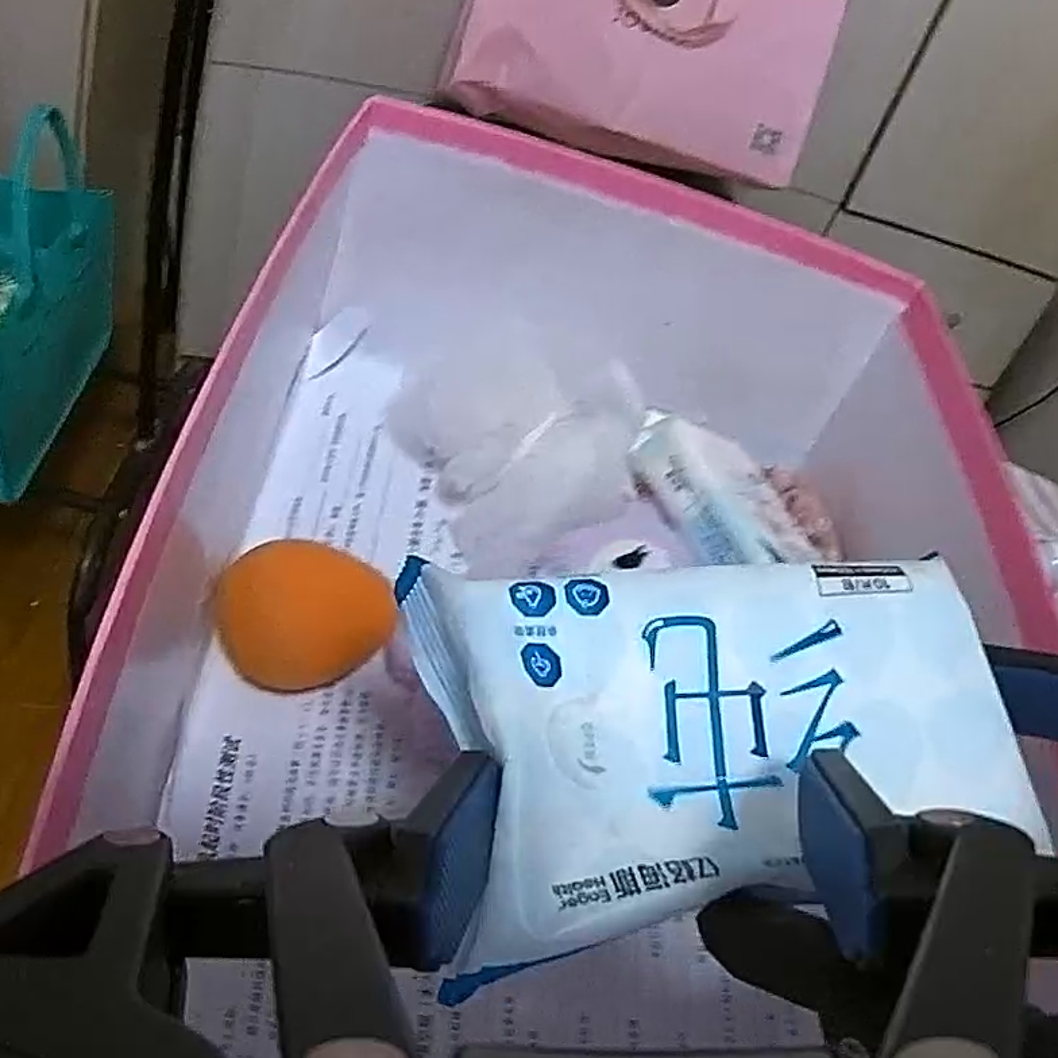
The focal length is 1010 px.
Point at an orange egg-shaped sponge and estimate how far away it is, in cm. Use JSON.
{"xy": [302, 617], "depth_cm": 24.6}
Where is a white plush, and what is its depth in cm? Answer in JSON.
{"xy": [512, 448], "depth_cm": 31.6}
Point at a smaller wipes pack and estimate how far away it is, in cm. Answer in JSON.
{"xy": [701, 495], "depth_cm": 30.4}
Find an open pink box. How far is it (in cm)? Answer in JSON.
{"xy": [188, 516], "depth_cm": 18.1}
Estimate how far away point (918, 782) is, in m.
0.180
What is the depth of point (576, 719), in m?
0.160
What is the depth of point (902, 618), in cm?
19.4
